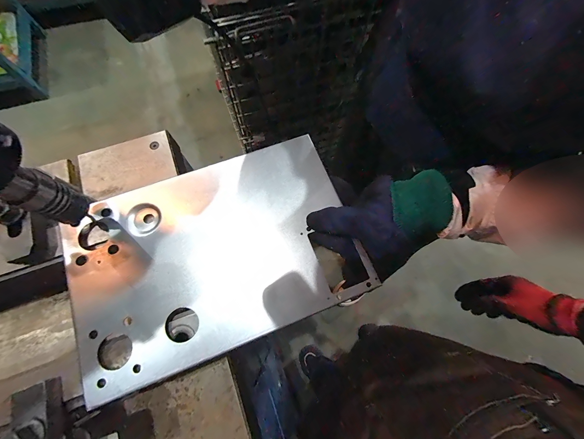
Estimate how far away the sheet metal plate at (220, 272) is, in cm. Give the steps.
Edge pixels: (72, 316), (340, 200)
Actual size: about 31.9 cm
Size in pixels = sqrt((340 - 72)^2 + (316 - 200)^2) = 292 px
Focal length: about 260 px
Depth = focal length * actual size / size in pixels = 260 * 31.9 / 292 = 28.4 cm
